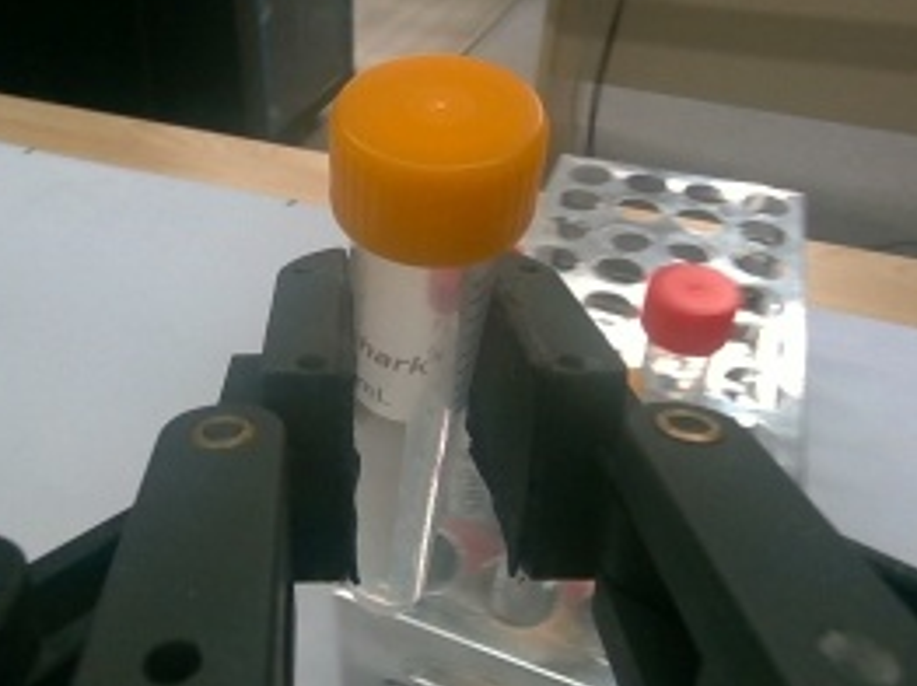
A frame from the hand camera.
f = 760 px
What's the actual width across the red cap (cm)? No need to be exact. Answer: 2 centimetres.
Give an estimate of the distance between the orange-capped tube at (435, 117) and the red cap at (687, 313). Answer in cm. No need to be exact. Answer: 12 centimetres.
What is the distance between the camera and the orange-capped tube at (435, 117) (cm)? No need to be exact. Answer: 6 centimetres.
